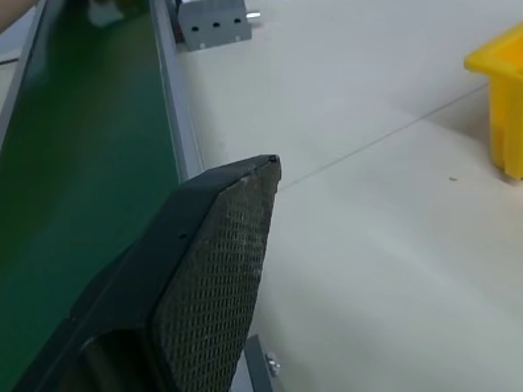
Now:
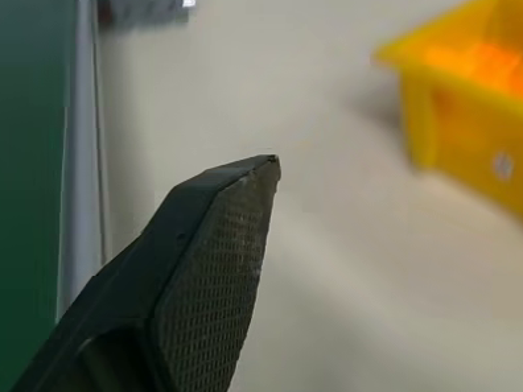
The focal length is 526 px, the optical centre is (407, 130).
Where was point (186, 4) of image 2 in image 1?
[250, 20]
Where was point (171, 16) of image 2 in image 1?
[235, 32]
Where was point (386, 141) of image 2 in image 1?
[469, 151]
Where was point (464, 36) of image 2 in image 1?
out of view
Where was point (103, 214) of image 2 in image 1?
hidden
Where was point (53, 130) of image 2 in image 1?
[158, 148]
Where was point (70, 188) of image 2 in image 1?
hidden
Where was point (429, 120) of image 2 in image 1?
out of view
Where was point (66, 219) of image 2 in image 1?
hidden
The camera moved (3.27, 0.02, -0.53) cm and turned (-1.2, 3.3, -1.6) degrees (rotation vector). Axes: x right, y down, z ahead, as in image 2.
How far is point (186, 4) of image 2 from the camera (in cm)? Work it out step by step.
Same point in image 1: (250, 20)
Lens distortion: small
Corrected for the turn = (250, 20) rotated by (1.2, -3.3, 1.6) degrees = (219, 1)
Parallax in x = 219 − 186 = 33 px
Pixels from centre = 219 − 407 = -188 px
Depth = (focal length × move right − pixels from centre × move ahead) ÷ parallax = (526 × 3.27 − (-188) × (-0.53)) ÷ 33 = (1720.02 − 99.64) ÷ 33 = 1620.38 ÷ 33 = 49.1 cm
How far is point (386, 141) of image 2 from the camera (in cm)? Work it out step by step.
Same point in image 1: (469, 151)
Lens distortion: small
Corrected for the turn = (469, 151) rotated by (1.2, -3.3, 1.6) degrees = (438, 141)
Parallax in x = 438 − 386 = 52 px
Pixels from centre = 438 − 407 = 31 px
Depth = (focal length × move right − pixels from centre × move ahead) ÷ parallax = (526 × 3.27 − 31 × (-0.53)) ÷ 52 = (1720.02 − (-16.43)) ÷ 52 = 1736.45 ÷ 52 = 33.4 cm
